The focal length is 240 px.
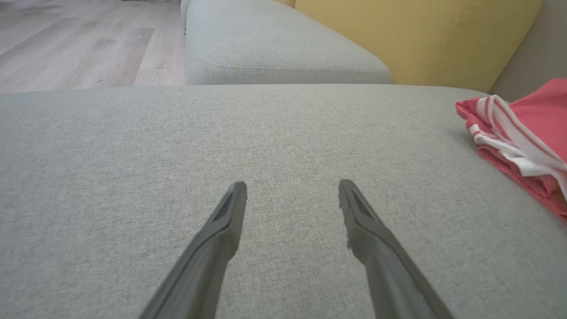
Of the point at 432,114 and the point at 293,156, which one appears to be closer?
the point at 293,156

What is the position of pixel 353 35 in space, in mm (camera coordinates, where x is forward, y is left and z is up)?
(932, -274, 485)

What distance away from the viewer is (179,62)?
4.711 feet

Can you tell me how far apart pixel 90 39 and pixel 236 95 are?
189.1 centimetres

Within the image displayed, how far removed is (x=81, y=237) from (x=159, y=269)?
2.17 inches

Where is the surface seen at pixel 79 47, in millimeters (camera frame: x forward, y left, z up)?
(1448, 1238, 679)

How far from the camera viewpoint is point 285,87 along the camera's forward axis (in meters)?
0.37

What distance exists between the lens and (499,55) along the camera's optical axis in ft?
2.12

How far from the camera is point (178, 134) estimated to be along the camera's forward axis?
0.756 feet

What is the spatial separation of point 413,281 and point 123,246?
0.15 m

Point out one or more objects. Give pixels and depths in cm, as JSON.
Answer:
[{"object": "yellow backrest", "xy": [418, 26], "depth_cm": 65.8}]

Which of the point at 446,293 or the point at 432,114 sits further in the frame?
the point at 432,114

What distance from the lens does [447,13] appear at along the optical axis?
58.1 centimetres

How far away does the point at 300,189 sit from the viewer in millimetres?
190

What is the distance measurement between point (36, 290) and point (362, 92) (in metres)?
0.41

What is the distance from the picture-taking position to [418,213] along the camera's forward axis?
18.6cm

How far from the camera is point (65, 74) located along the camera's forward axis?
3.804 feet

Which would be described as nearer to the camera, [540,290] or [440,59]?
[540,290]
